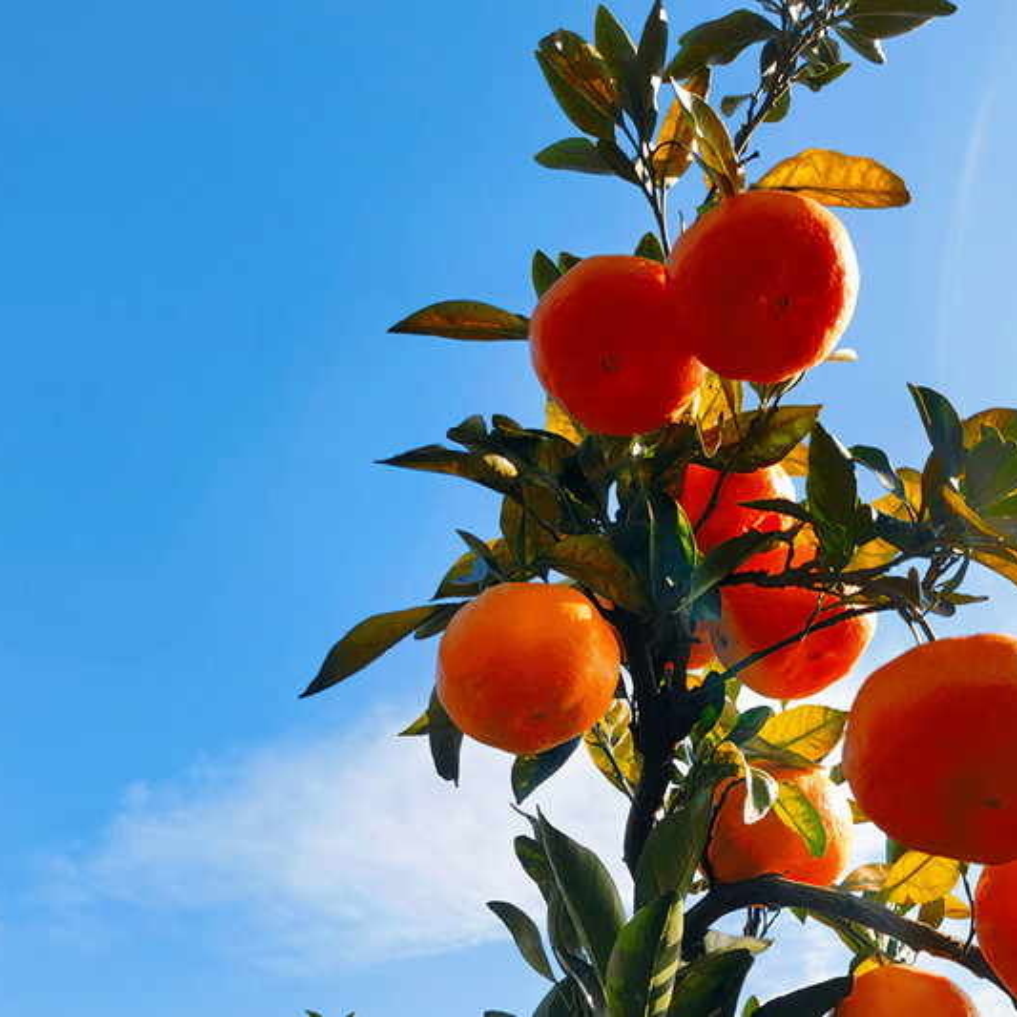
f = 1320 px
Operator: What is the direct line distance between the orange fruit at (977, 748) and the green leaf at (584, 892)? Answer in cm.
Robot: 13.2 cm
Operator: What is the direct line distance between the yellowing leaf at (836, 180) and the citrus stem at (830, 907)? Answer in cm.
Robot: 26.4 cm
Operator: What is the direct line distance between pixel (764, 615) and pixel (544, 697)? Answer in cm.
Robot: 9.1 cm
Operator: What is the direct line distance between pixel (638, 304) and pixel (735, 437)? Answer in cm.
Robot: 7.4 cm
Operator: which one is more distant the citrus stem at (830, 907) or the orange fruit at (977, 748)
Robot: the citrus stem
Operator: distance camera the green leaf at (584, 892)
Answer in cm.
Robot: 41.2 cm
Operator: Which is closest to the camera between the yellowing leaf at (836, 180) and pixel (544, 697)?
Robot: pixel (544, 697)
